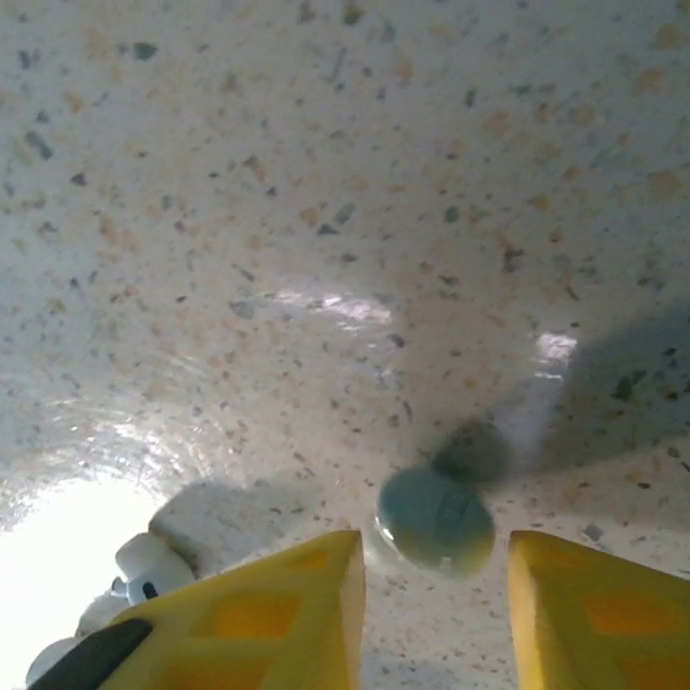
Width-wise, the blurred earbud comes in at 2.1 cm.
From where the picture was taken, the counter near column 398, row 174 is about 7.4 cm away.
